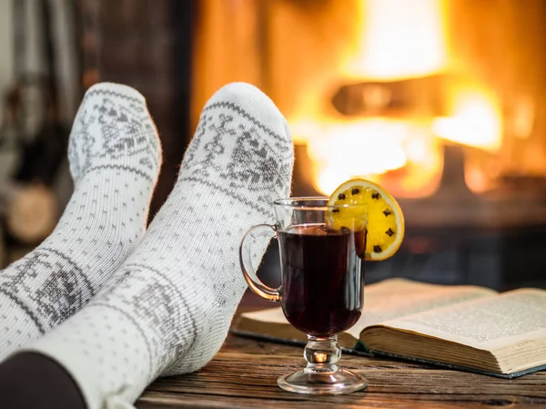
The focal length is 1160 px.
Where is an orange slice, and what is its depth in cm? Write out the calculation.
Pixel: (376, 216)
Edge pixels: (339, 186), (399, 247)
Size in the image = sqrt((399 - 339)**2 + (247 - 186)**2) = 86 px
True size ~ 6.5 cm
Depth = focal length * true size / size in the image = 1160 * 6.5 / 86 = 87.7 cm
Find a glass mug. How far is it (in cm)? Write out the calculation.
Pixel: (316, 285)
Edge pixels: (305, 198), (327, 393)
Size in the image = sqrt((327 - 305)**2 + (393 - 198)**2) = 196 px
True size ~ 14.5 cm
Depth = focal length * true size / size in the image = 1160 * 14.5 / 196 = 85.8 cm
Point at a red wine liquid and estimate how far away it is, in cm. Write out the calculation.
Pixel: (321, 278)
Edge pixels: (316, 224), (328, 335)
Size in the image = sqrt((328 - 316)**2 + (335 - 224)**2) = 112 px
True size ~ 8.2 cm
Depth = focal length * true size / size in the image = 1160 * 8.2 / 112 = 84.9 cm
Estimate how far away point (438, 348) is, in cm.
91.9
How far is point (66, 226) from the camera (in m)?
1.026
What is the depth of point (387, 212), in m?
0.886
